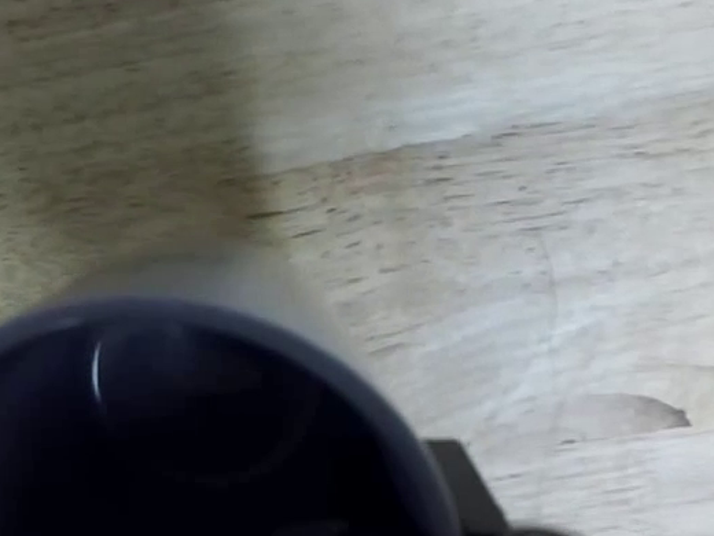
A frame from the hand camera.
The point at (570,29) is 0.000 meters above the table.
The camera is 0.309 meters above the table.
